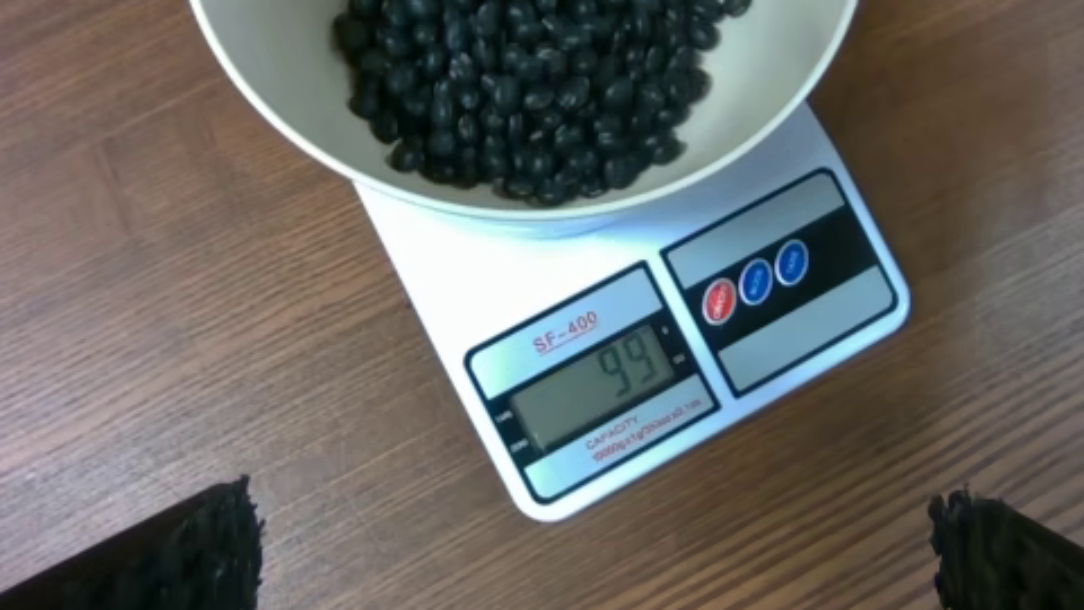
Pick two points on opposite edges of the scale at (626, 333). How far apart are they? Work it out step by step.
Physical span ≈ 15.1 cm
Edge pixels: (442, 363), (840, 164)
Apparent span = √((840 - 442)² + (363 - 164)²) = 445 px
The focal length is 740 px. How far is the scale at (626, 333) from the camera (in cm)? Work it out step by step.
Depth = focal length × physical span / apparent span = 740 × 15.1 / 445 = 25.1 cm
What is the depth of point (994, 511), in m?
0.090
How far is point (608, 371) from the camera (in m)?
0.242
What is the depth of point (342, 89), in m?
0.218
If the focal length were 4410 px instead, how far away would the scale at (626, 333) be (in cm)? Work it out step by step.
Depth = focal length × physical span / apparent span = 4410 × 15.1 / 445 = 149.6 cm
